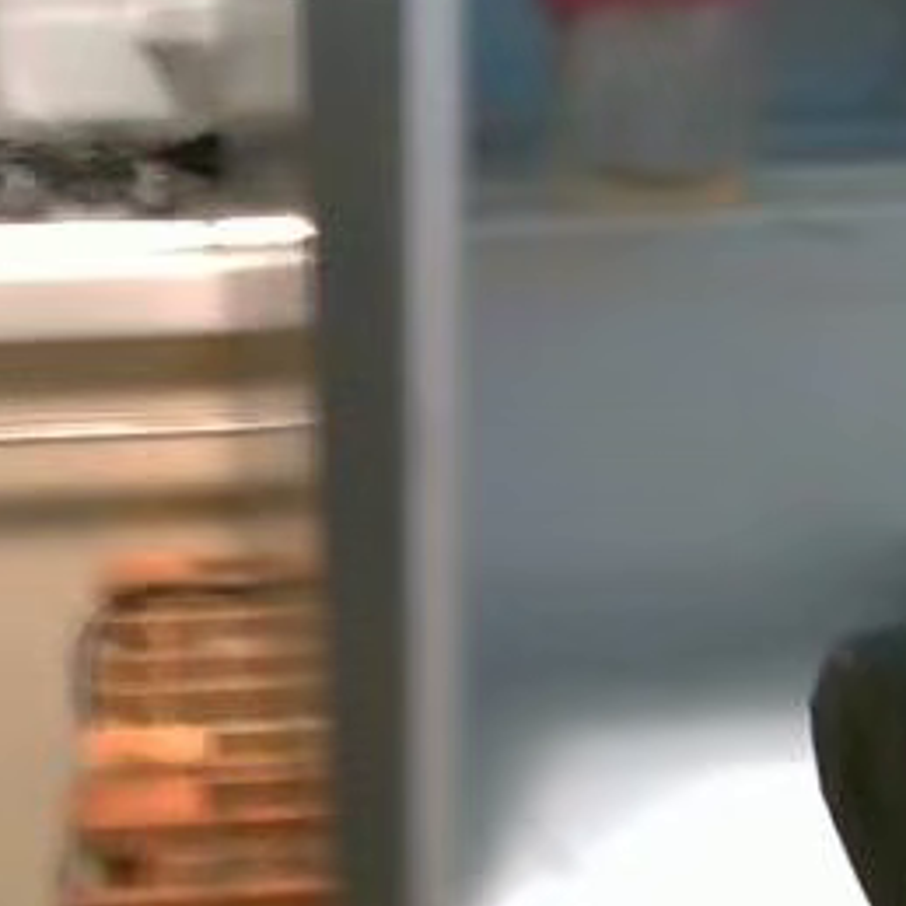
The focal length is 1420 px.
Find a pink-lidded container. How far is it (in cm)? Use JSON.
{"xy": [659, 75], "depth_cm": 40.1}
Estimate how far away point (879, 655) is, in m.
0.09
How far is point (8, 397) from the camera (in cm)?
75.1
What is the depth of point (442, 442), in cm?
33.6
